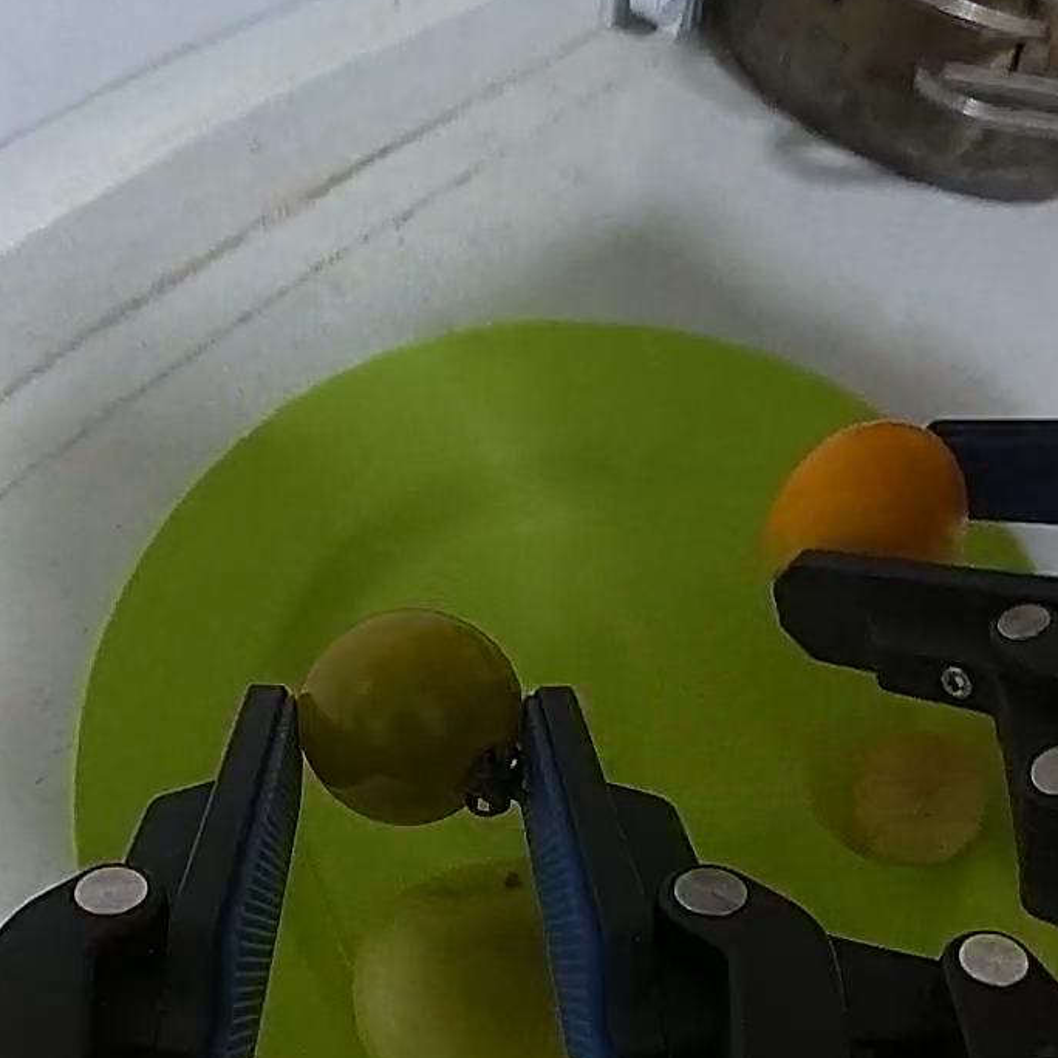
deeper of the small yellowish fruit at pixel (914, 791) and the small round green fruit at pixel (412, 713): The small yellowish fruit
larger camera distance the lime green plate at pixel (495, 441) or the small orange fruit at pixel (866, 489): The lime green plate
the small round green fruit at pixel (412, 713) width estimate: 2.8cm
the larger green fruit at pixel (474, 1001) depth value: 11.8cm
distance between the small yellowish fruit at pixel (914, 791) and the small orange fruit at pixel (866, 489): 6.7cm
